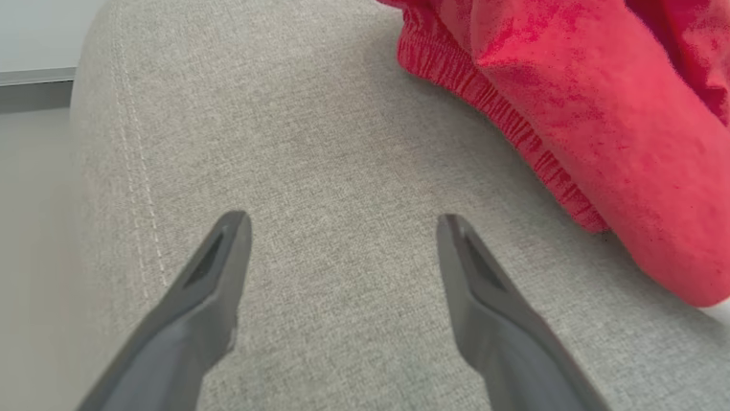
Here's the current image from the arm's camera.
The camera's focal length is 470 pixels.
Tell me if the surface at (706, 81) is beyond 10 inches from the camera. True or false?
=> False
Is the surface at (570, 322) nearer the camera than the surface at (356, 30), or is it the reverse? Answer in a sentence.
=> Looking at the surface at (570, 322) and the surface at (356, 30), the camera sits closer to the surface at (570, 322).
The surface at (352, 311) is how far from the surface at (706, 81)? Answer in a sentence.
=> The estimated distance from the surface at (352, 311) to the surface at (706, 81) is 5.7 inches.
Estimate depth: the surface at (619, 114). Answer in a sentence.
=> Measured from the camera, the surface at (619, 114) is 5.8 inches away.
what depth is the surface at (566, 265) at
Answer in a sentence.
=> From where the picture was taken, the surface at (566, 265) is about 6.9 inches away.
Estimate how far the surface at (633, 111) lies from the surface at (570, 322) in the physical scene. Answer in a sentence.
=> Taking depth into account, the surface at (570, 322) and the surface at (633, 111) are 2.8 inches apart.
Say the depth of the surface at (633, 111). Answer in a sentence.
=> The surface at (633, 111) is at a depth of 5.8 inches.
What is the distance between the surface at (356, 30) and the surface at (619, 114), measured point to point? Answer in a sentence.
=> A string stretched from the surface at (356, 30) to the surface at (619, 114) would measure 5.8 inches.
